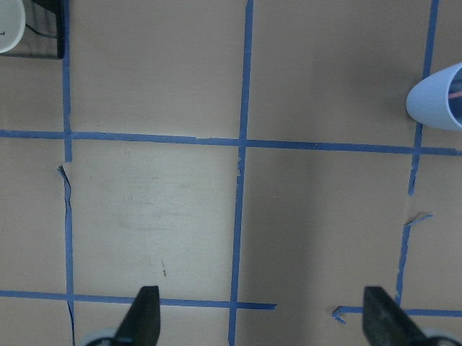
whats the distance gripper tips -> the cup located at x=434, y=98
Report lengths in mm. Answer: Approximately 331 mm.
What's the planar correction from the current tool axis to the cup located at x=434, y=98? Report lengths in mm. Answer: Right by 210 mm; up by 117 mm.
